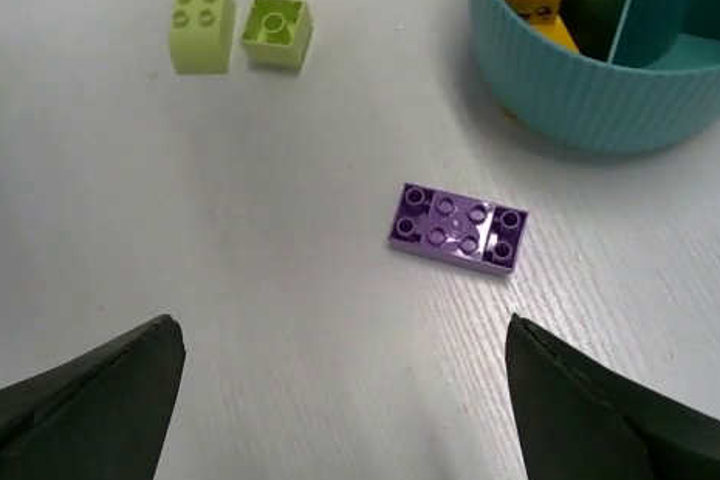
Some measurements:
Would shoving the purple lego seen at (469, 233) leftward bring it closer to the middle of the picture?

yes

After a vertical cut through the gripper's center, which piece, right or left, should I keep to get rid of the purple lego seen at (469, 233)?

left

